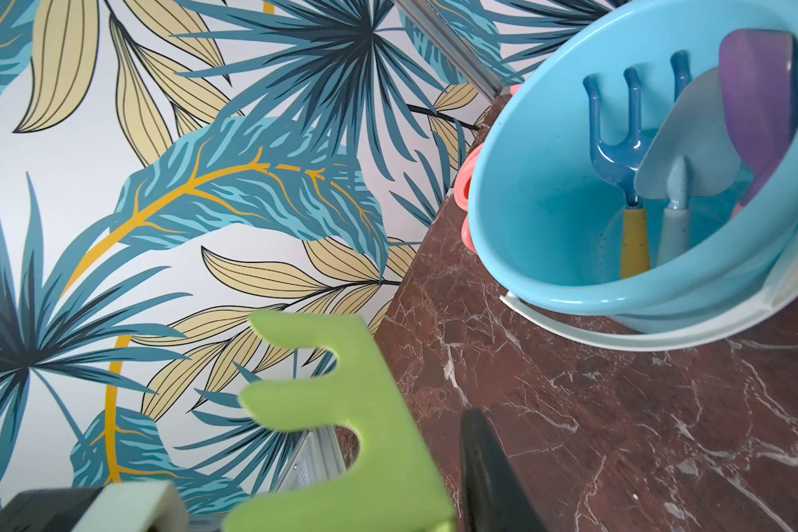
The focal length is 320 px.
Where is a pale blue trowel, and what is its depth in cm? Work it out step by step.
Position in the image: (690, 165)
Endpoints: (647, 151), (735, 178)
Span in pixels = √((735 − 647)² + (178 − 151)²) = 92 px
Physical span ≈ 6.7 cm
Depth = focal length × physical span ÷ span in pixels = 320 × 6.7 ÷ 92 = 23.3 cm
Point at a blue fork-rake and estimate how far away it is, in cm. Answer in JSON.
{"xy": [616, 160], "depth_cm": 28.4}
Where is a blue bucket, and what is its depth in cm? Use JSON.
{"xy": [546, 212], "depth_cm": 33.4}
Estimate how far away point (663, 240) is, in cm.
26.9
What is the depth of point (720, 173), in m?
0.248
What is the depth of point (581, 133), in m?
0.315
